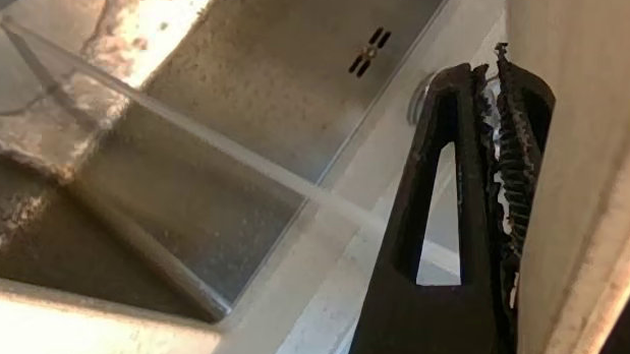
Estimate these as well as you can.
What is the true 3D distance from pixel column 385, row 183 to pixel column 374, row 37?
About 13.0 centimetres.

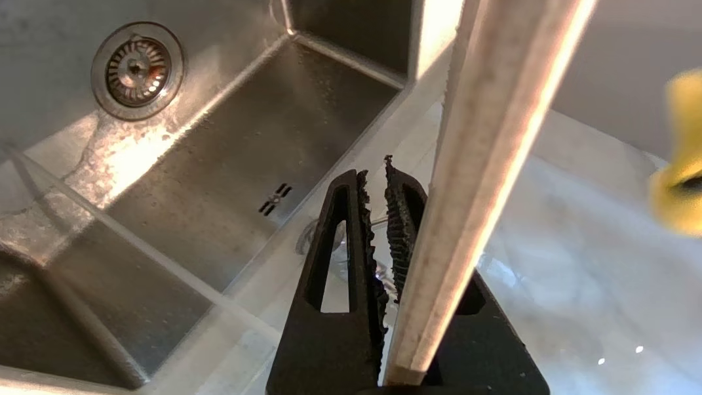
What is the true 3D distance from pixel column 21, row 70 to the round drain strainer at column 137, row 71?
About 11.7 centimetres.

